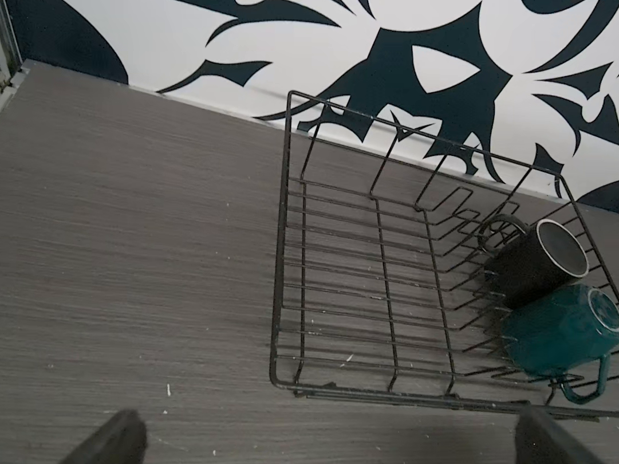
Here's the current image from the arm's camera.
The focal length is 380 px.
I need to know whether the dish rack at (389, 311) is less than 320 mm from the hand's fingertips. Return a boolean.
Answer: false
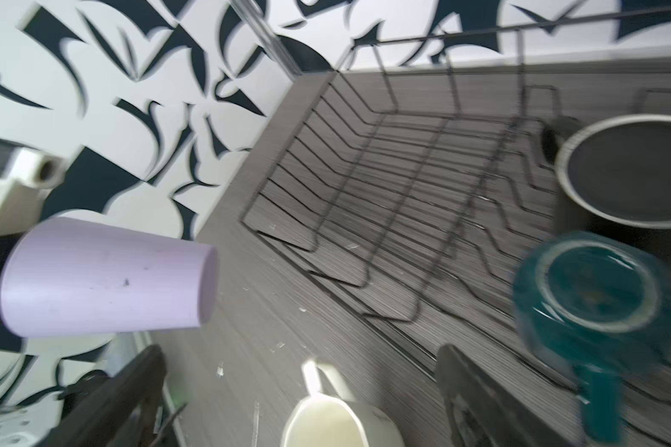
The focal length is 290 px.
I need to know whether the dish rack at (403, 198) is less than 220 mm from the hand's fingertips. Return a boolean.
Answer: false
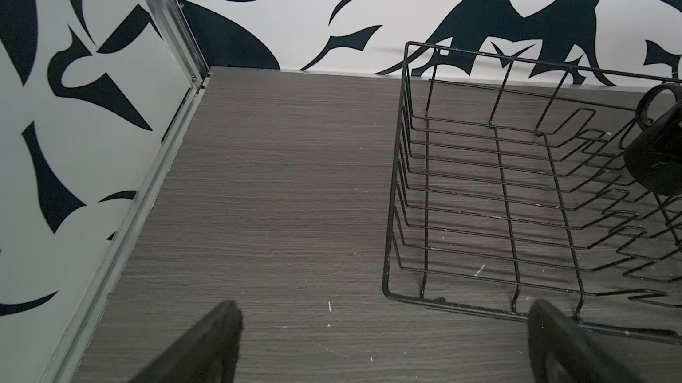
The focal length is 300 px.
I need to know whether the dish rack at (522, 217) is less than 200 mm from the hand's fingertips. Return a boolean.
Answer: false
